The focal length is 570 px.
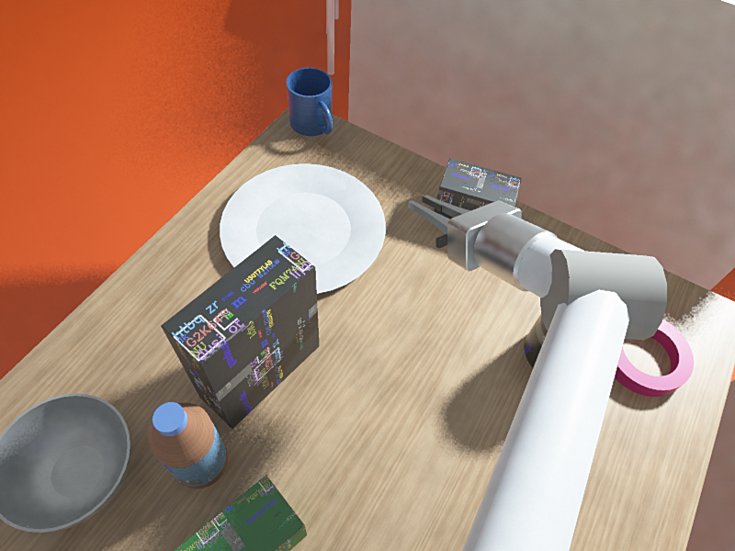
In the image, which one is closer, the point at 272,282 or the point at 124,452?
the point at 272,282

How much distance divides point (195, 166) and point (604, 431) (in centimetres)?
166.2

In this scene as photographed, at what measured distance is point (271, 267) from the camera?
0.605 meters

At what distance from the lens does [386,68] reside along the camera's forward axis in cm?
114.2

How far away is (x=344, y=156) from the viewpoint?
38.17 inches

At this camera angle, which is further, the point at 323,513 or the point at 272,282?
the point at 323,513

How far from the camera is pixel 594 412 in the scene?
1.281 ft

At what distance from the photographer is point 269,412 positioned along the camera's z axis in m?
0.720

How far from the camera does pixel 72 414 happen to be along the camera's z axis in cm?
67.9

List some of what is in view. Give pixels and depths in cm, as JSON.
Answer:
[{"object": "bottle", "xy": [187, 444], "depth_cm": 56.8}, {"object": "plate", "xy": [307, 220], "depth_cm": 88.5}, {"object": "mug", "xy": [310, 107], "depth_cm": 93.9}, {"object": "box", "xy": [248, 330], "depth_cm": 57.5}]

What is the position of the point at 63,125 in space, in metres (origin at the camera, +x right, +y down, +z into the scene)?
(-1.107, -0.548, 2.069)

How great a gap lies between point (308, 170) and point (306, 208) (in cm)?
7.3

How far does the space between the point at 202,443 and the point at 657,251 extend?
3.054 feet

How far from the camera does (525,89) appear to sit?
39.65 inches

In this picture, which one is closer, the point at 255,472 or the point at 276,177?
the point at 255,472

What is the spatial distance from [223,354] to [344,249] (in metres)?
0.335

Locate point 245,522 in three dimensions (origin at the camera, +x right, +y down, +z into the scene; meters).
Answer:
(-0.126, 0.255, 0.585)

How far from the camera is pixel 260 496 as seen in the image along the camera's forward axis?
23.61 inches
